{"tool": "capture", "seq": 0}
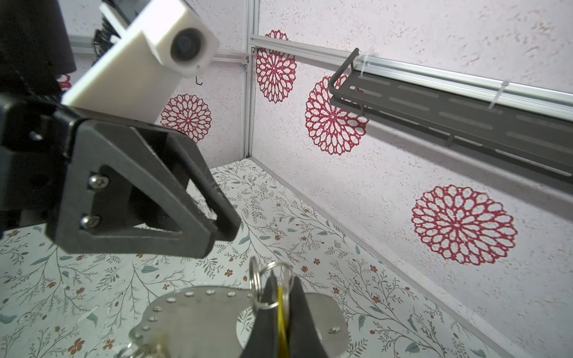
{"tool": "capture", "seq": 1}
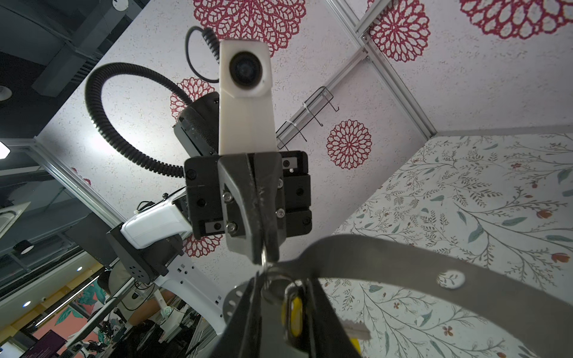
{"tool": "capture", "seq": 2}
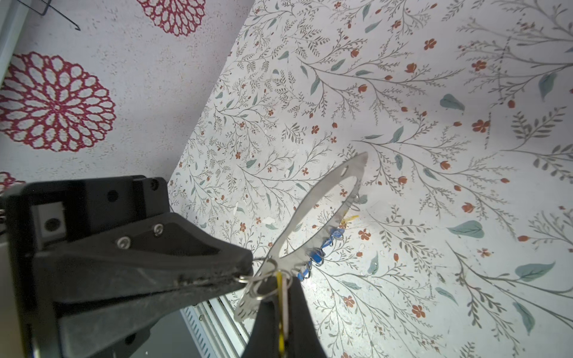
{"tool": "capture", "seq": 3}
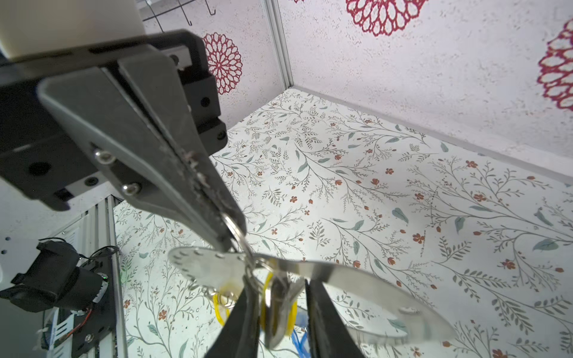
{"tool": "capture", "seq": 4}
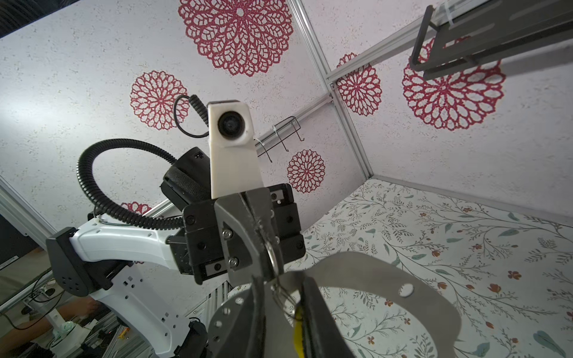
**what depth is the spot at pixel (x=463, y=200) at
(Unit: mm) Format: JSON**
{"result_mm": 519}

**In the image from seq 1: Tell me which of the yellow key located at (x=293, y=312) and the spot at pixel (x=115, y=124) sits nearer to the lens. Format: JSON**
{"result": "yellow key located at (x=293, y=312)"}

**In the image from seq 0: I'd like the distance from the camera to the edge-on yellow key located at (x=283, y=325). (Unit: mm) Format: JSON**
{"result_mm": 67}

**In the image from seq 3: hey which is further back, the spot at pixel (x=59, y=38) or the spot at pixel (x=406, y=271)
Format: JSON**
{"result": "spot at pixel (x=406, y=271)"}

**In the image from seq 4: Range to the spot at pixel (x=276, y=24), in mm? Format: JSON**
{"result_mm": 711}

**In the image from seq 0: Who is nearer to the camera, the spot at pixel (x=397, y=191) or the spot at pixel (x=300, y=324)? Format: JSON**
{"result": "spot at pixel (x=300, y=324)"}

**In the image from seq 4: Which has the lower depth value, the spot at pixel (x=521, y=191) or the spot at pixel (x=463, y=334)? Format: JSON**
{"result": "spot at pixel (x=463, y=334)"}

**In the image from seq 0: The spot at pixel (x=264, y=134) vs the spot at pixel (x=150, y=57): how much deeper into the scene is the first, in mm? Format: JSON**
{"result_mm": 700}

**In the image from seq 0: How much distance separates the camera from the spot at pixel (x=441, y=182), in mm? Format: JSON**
{"result_mm": 432}

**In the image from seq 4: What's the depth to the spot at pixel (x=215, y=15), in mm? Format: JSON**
{"result_mm": 652}

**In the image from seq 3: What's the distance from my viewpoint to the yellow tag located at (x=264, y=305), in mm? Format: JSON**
{"result_mm": 83}

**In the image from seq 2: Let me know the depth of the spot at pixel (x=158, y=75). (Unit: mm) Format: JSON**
{"result_mm": 560}

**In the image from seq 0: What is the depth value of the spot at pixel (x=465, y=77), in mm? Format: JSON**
{"result_mm": 341}

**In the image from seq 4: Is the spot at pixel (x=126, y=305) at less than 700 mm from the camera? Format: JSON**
{"result": true}

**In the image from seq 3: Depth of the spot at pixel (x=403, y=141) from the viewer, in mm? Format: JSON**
{"result_mm": 470}

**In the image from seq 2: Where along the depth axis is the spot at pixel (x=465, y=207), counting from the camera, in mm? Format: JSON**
{"result_mm": 251}

